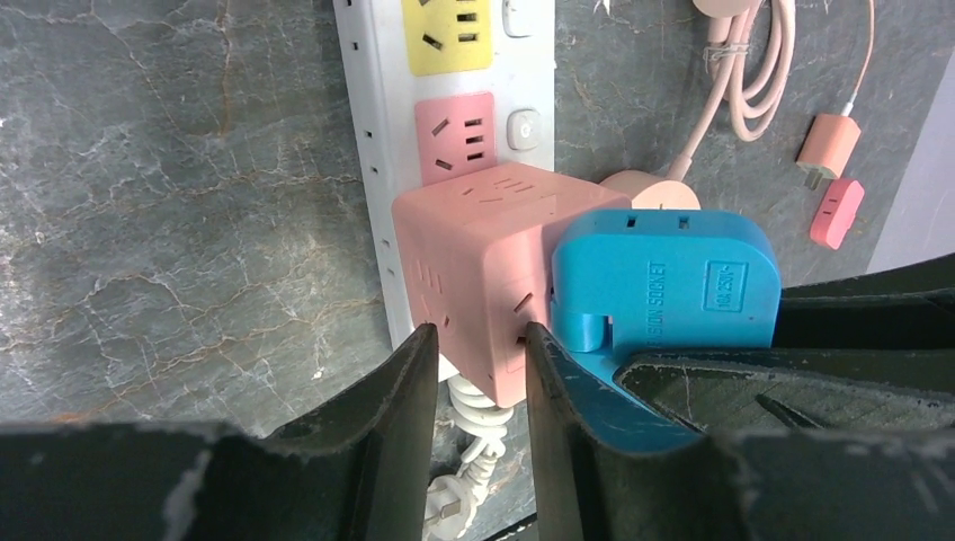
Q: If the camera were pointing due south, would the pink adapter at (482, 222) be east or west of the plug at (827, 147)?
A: East
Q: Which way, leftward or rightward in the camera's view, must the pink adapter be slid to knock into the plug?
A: Rightward
